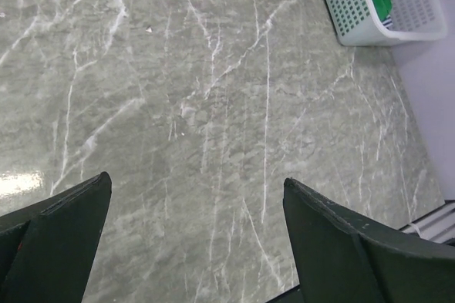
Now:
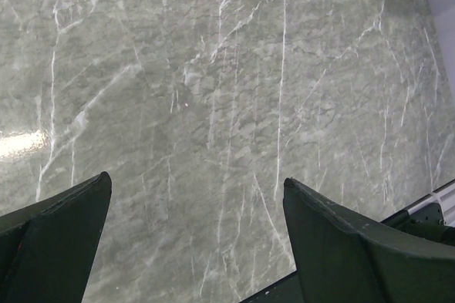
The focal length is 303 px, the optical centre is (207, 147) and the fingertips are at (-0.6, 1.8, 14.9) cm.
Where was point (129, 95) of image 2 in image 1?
[133, 124]
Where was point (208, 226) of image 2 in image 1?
[201, 245]
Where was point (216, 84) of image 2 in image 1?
[209, 117]
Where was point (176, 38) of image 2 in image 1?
[175, 78]
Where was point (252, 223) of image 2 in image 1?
[242, 243]
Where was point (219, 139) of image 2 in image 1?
[211, 165]
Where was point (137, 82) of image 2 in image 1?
[141, 113]
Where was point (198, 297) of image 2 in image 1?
out of view
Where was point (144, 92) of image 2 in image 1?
[146, 121]
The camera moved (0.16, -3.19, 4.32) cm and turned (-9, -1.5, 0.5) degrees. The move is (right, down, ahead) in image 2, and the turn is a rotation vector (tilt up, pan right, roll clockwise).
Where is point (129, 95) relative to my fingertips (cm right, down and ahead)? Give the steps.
In image 1: (133, 124)
Lens distortion: small
With the camera's turn undone = (133, 124) rotated by (9, 1.5, -0.5) degrees = (139, 76)
Parallax in y = 76 - 95 = -19 px
Pixels from centre = 76 - 147 = -71 px
Depth = (focal length * move down - pixels from centre * move ahead) / parallax = (303 * (-3.19) - (-71) * 4.32) / (-19) = (-966.57 - (-306.72)) / (-19) = -659.85 / (-19) = 34.7 cm
Right of the camera = (x - centre x) * depth / focal length = (129 - 207) * 34.7 / 303 = -8.9 cm
Down from the camera = (y - centre y) * depth / focal length = (95 - 147) * 34.7 / 303 = -6.0 cm
From the fingertips = (right, down, depth) - fingertips = (-8.9, -6.0, 34.7) - (-0.6, 1.8, 14.9) = (-8.3, -7.8, 19.8) cm
Between the fingers? no
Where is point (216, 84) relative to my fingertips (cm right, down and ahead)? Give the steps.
In image 1: (209, 117)
Lens distortion: small
With the camera's turn undone = (209, 117) rotated by (9, 1.5, -0.5) degrees = (217, 68)
Parallax in y = 68 - 84 = -16 px
Pixels from centre = 68 - 147 = -79 px
Depth = (focal length * move down - pixels from centre * move ahead) / parallax = (303 * (-3.19) - (-79) * 4.32) / (-16) = (-966.57 - (-341.28)) / (-16) = -625.29 / (-16) = 39.1 cm
Right of the camera = (x - centre x) * depth / focal length = (216 - 207) * 39.1 / 303 = 1.2 cm
Down from the camera = (y - centre y) * depth / focal length = (84 - 147) * 39.1 / 303 = -8.1 cm
From the fingertips = (right, down, depth) - fingertips = (1.2, -8.1, 39.1) - (-0.6, 1.8, 14.9) = (1.8, -9.9, 24.2) cm
Between the fingers? no
